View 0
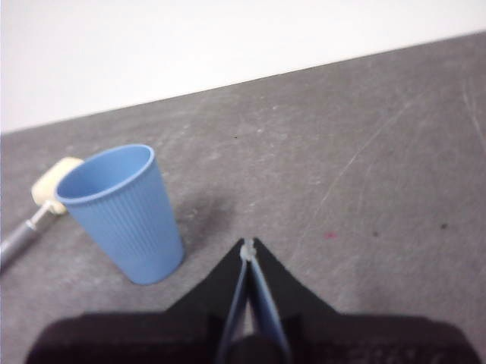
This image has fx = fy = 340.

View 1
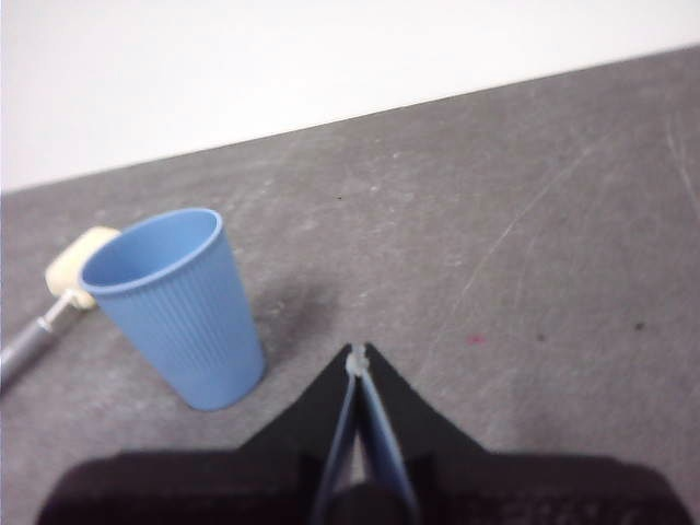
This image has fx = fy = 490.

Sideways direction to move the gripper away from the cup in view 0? right
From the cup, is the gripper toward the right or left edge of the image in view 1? right
